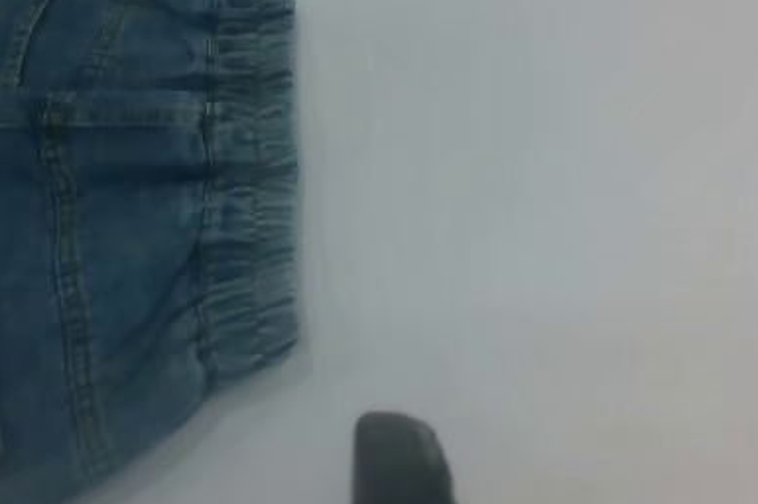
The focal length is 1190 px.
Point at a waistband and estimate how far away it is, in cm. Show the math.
Position in the image: (247, 188)
Edges: (209, 185), (296, 185)
Apparent size = 296 - 209 = 87 px
Physical size ≈ 3.9 cm
Distance = focal length · physical size / apparent size = 1190 · 3.9 / 87 = 53.3 cm
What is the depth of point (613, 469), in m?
0.450
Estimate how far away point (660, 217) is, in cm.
51.9
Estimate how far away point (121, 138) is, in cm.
55.4
